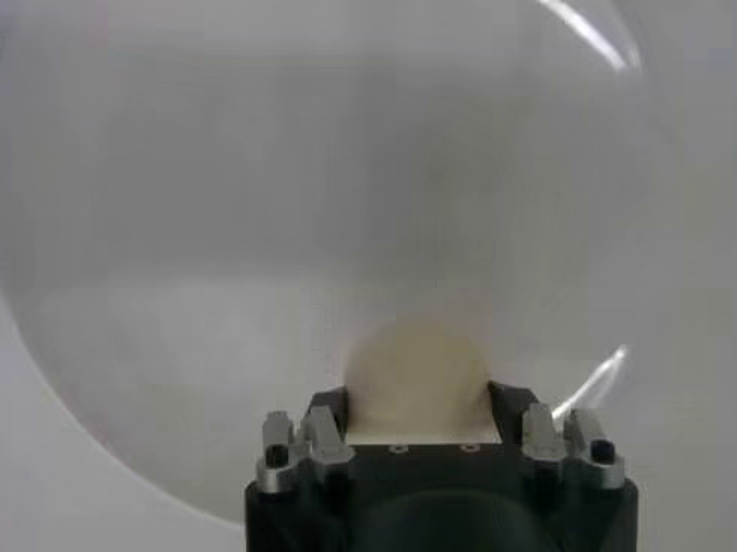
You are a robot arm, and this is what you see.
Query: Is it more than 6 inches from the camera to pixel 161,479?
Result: Yes
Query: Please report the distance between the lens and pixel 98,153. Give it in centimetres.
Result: The depth of pixel 98,153 is 22.5 centimetres.
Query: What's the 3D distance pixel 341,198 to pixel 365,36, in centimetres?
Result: The estimated distance from pixel 365,36 to pixel 341,198 is 7.8 centimetres.
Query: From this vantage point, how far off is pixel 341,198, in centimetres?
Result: Pixel 341,198 sits 24.7 centimetres from the camera.
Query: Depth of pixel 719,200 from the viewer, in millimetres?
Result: The distance from the camera to pixel 719,200 is 285 millimetres.
